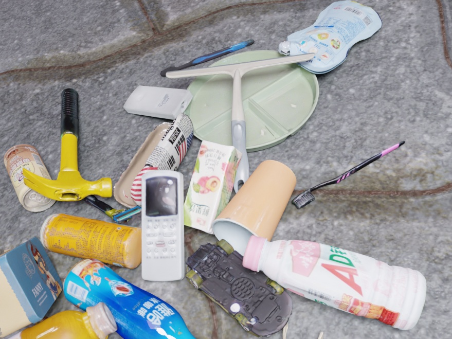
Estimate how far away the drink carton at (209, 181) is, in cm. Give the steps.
Endpoints: (222, 144), (198, 229)
True size ≈ 12.4 cm
Size in the image = sqrt((222 - 198)^2 + (229 - 144)^2) = 88 px
Focal length ≈ 470 px
Depth = focal length * true size / size in the image = 470 * 12.4 / 88 = 66.2 cm
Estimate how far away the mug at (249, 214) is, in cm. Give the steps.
Endpoints: (290, 169), (230, 245)
True size ≈ 13.1 cm
Size in the image = sqrt((290 - 230)^2 + (245 - 169)^2) = 97 px
Depth = focal length * true size / size in the image = 470 * 13.1 / 97 = 63.5 cm
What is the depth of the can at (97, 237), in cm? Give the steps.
Endpoints: (40, 230), (141, 249)
True size ≈ 14.5 cm
Size in the image = sqrt((141 - 40)^2 + (249 - 230)^2) = 103 px
Depth = focal length * true size / size in the image = 470 * 14.5 / 103 = 66.2 cm
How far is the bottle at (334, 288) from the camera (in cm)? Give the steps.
Endpoints: (245, 249), (423, 305)
True size ≈ 21.4 cm
Size in the image = sqrt((423 - 245)^2 + (305 - 249)^2) = 187 px
Depth = focal length * true size / size in the image = 470 * 21.4 / 187 = 53.8 cm
